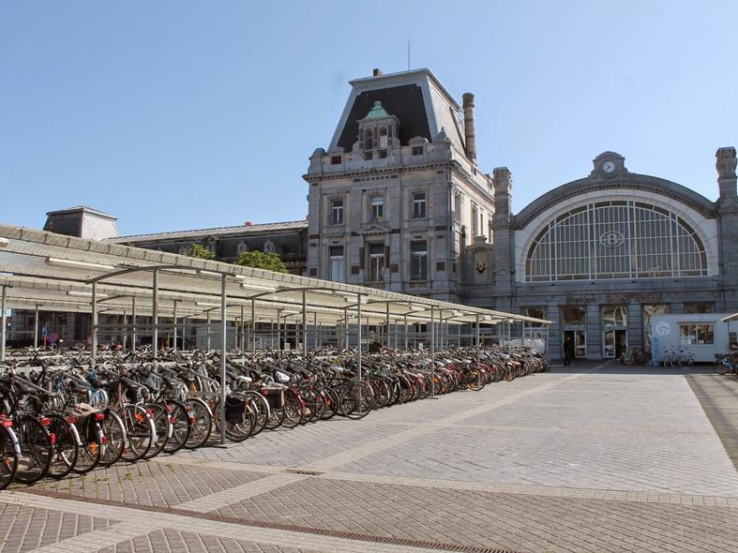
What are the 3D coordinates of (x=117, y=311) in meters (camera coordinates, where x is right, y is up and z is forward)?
(-8.56, -1.20, 24.99)

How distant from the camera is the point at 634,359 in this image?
41.9m

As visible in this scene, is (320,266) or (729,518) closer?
(729,518)

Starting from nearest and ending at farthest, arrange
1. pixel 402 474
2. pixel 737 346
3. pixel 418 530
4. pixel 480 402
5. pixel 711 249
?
pixel 418 530 < pixel 402 474 < pixel 480 402 < pixel 737 346 < pixel 711 249

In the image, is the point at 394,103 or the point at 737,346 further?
the point at 394,103

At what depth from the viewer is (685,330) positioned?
39.4m

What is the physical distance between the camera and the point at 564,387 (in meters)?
23.8

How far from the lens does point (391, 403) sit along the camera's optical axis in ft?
54.8

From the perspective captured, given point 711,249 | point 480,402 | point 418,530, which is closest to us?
point 418,530

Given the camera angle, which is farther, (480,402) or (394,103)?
(394,103)

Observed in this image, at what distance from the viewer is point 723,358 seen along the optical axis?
37168mm

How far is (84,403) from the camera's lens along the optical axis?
958 centimetres

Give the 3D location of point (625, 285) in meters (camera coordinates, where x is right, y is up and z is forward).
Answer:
(15.73, -0.55, 45.14)

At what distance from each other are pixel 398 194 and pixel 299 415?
123 feet

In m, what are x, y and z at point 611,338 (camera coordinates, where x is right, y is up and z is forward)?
(15.38, -3.95, 46.51)

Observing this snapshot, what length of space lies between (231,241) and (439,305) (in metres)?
47.4

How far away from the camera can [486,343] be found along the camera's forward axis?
4735cm

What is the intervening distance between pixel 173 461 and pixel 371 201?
1646 inches

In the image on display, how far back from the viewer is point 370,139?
169 feet

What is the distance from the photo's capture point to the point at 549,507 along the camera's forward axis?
709 centimetres

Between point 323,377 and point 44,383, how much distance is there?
5.67 m

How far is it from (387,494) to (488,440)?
13.1ft

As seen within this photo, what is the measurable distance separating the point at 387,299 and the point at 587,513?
11.9 m
